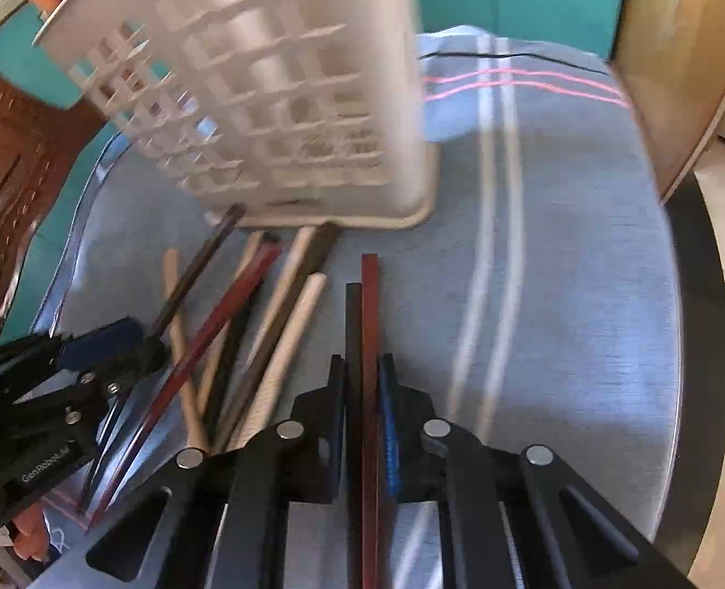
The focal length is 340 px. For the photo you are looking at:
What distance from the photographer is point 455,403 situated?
0.386 feet

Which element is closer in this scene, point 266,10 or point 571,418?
point 266,10

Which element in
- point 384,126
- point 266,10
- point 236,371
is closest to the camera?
point 266,10

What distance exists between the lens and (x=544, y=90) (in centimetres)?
14.6

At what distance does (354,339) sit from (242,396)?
0.06 metres

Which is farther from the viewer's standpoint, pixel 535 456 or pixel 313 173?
pixel 313 173

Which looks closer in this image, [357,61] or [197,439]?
[357,61]

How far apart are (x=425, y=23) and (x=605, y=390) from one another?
1236 millimetres

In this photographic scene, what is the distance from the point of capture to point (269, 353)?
140 mm

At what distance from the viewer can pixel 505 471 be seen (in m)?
0.06

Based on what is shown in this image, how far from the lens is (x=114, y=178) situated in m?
0.20

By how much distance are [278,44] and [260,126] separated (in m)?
0.04

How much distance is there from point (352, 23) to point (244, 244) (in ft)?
0.43

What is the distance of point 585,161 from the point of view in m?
0.13

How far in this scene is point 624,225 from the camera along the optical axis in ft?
0.37

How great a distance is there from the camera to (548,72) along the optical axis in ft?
0.49

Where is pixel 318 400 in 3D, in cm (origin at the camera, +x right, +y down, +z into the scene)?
(-1.3, 3.1, 9.3)

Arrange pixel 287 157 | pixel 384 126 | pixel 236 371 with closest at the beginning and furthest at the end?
1. pixel 384 126
2. pixel 287 157
3. pixel 236 371

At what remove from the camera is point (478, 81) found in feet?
0.53

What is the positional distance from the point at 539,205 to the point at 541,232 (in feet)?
0.04

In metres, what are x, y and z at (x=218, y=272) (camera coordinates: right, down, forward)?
(-0.077, -0.011, 0.167)

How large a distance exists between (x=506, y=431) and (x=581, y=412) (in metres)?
0.03

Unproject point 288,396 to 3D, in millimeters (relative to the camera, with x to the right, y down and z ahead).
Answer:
(-31, 43, 133)
